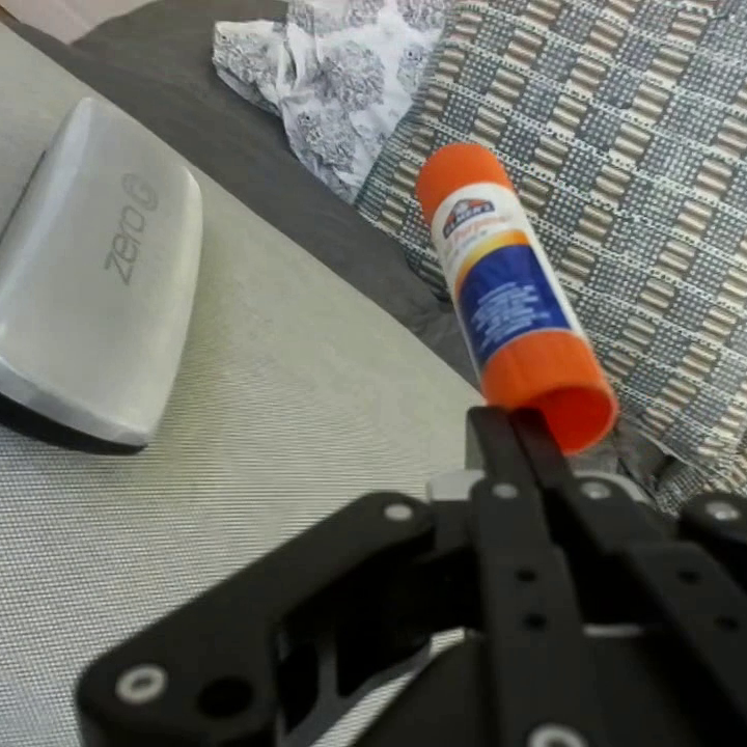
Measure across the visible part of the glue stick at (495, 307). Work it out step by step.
Real span ~ 2.6 cm
Opposite edges: (460, 325), (556, 278)
Span in the image = sqrt((556 - 460)**2 + (325 - 278)**2) = 107 px
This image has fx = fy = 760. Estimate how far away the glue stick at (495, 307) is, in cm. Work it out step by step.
Depth = focal length * real span / span in the image = 760 * 2.6 / 107 = 18.5 cm
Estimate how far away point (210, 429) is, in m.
0.279
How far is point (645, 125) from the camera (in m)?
0.703
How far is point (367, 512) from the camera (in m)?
0.120
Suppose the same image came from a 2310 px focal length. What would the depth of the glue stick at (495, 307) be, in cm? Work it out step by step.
Depth = focal length * real span / span in the image = 2310 * 2.6 / 107 = 56.1 cm
